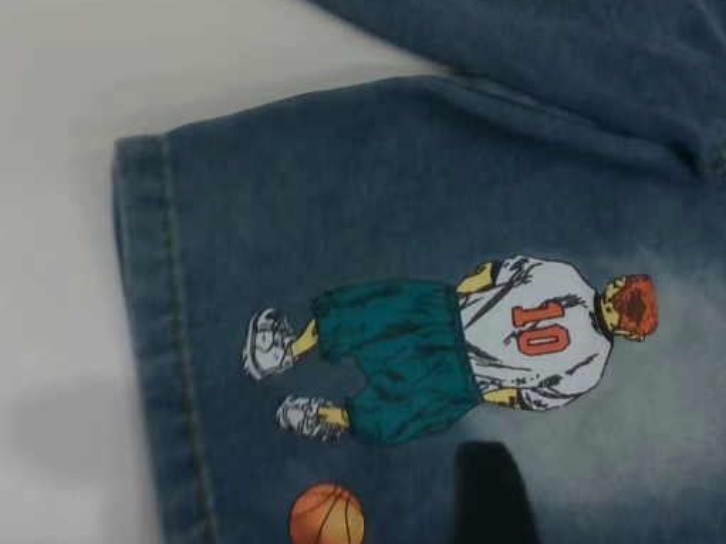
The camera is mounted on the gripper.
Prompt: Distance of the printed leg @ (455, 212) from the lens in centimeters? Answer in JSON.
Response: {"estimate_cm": 29.6}

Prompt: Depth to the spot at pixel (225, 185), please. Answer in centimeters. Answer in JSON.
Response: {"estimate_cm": 28.8}

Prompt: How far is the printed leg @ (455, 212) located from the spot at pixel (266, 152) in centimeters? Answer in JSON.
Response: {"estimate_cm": 6.7}

